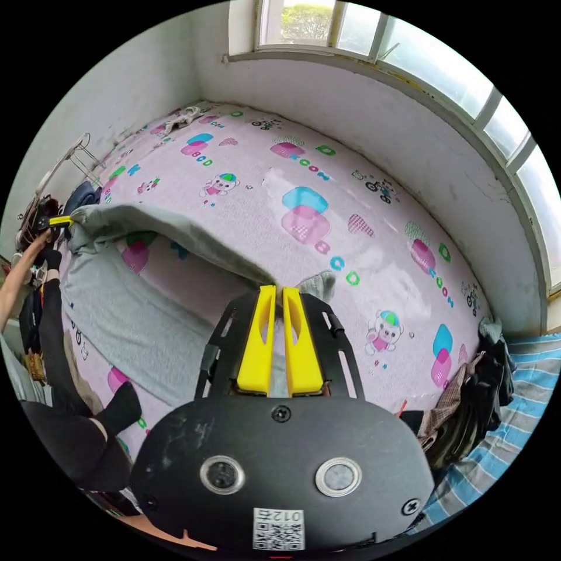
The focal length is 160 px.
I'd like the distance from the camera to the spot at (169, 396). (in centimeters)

approx. 24.8cm

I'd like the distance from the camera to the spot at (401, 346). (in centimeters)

approx. 31.4cm

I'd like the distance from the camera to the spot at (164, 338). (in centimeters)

approx. 28.1cm

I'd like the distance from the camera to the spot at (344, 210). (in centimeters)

approx. 40.1cm

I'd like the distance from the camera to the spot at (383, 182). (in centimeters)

approx. 46.3cm

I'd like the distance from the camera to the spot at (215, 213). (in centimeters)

approx. 37.1cm

